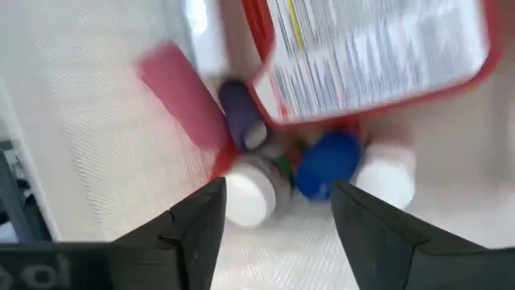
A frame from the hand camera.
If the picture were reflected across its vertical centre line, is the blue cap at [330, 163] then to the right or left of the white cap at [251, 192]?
Left.

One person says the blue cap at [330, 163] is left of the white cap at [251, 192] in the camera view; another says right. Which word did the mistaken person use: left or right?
Left.

